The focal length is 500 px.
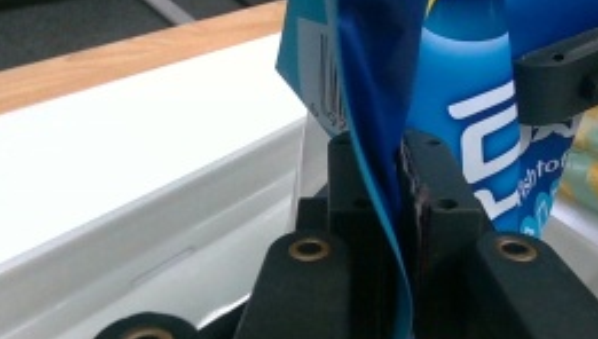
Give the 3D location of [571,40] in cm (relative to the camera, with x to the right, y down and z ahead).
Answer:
(7.5, -3.6, 13.0)

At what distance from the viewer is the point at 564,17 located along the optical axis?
13.0cm

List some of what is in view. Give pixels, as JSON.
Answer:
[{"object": "blue film", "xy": [470, 53]}]

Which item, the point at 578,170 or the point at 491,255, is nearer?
the point at 491,255

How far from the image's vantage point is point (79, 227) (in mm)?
220

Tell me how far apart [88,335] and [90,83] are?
23.1 centimetres

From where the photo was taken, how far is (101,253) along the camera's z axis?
0.756 ft

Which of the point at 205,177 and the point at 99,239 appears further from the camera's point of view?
the point at 205,177

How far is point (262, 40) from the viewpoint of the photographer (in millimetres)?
447

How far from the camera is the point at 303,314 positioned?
2.40 inches

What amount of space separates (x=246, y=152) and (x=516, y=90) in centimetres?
16.6

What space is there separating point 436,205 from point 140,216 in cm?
18.6

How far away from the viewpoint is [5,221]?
0.264 meters

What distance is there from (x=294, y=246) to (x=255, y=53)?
14.57 inches

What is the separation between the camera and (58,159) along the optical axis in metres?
0.303

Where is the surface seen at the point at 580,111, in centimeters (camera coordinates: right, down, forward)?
(8.1, -1.7, 13.7)

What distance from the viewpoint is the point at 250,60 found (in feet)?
1.367

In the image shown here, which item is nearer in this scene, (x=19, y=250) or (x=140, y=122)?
(x=19, y=250)
